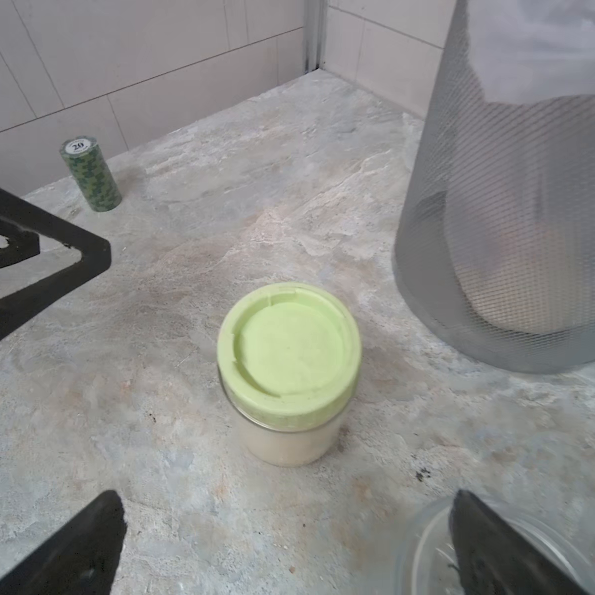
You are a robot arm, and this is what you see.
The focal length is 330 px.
**Question:** Please work out how wide the pale green lid is. In centimetres, please.
**Answer:** ~7.7 centimetres

**Question:** Straight-line distance, the grey bin at pixel (587, 213) to the pale green lid at pixel (290, 339)? In centimetres, please.
**Answer:** ~17.6 centimetres

